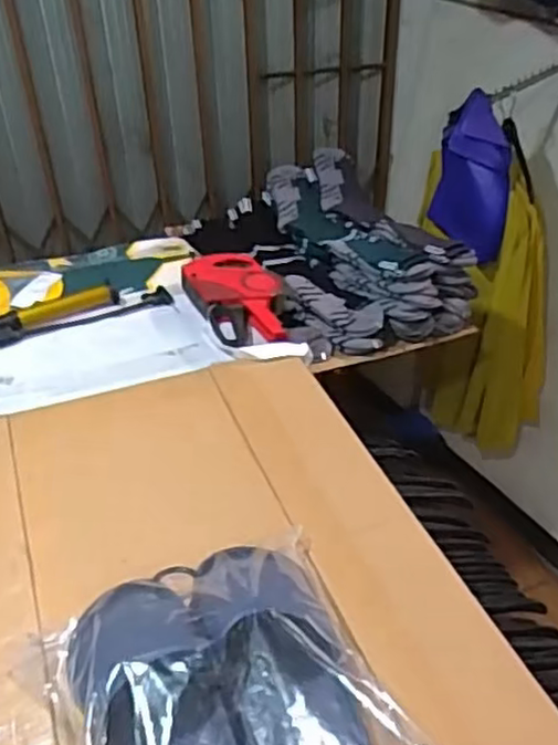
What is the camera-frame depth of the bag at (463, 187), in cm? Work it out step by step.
Edges: (489, 95), (460, 243)
Real size parallel to the image plane ≈ 33.1 cm
Size in the image = √((489 − 460)² + (243 − 95)²) = 151 px
Focal length ≈ 750 px
Distance from the camera = focal length × real size / size in the image = 750 × 33.1 / 151 = 164.4 cm
